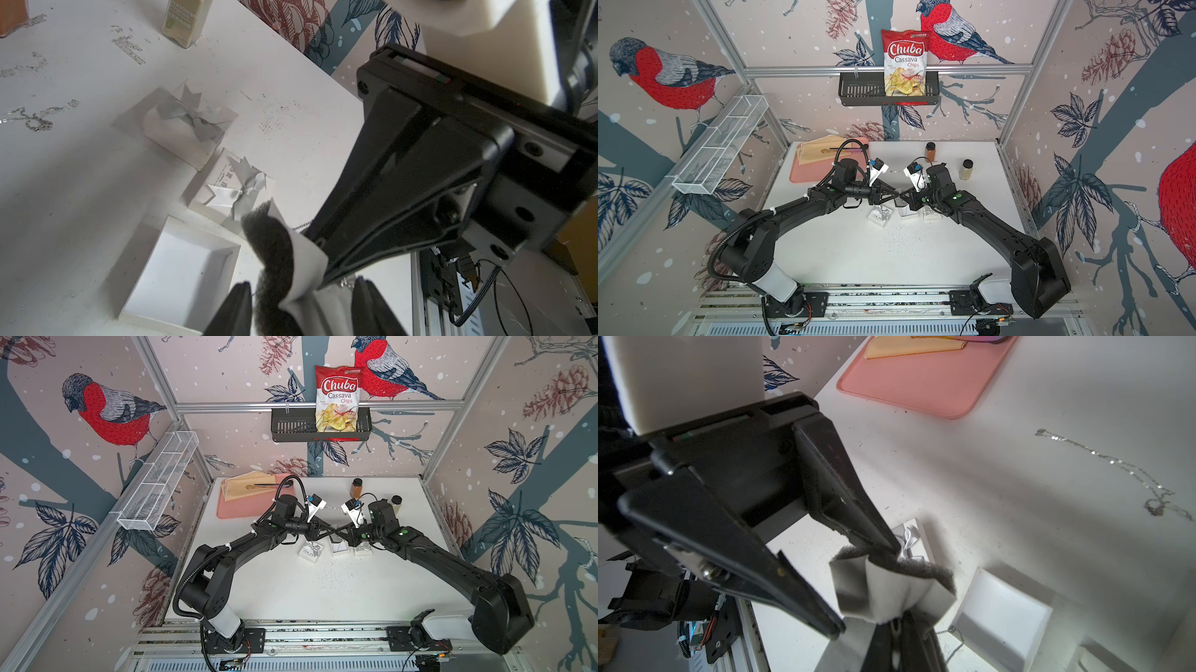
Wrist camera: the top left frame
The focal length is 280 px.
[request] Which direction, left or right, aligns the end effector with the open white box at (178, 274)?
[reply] Pretty sure it's left.
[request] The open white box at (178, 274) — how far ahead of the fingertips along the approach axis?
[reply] Looks like 4.1 in.
